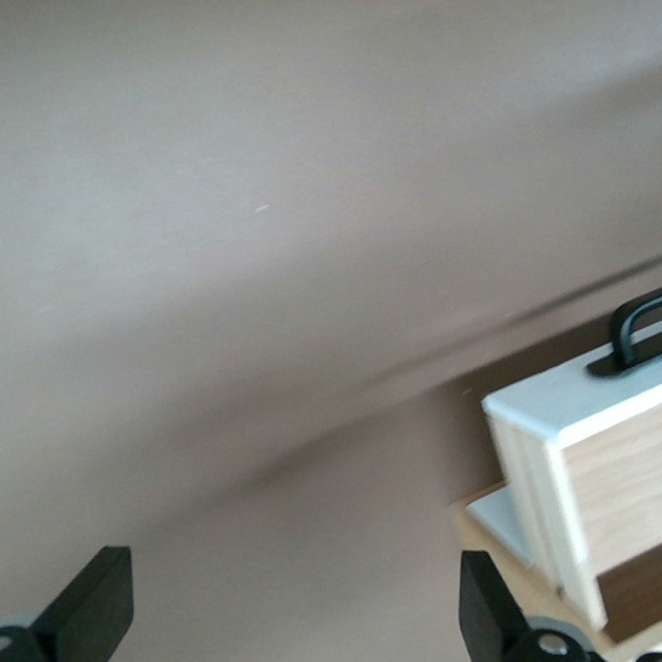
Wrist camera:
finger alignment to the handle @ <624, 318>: right by 195 mm and up by 65 mm
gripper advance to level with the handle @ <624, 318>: 196 mm
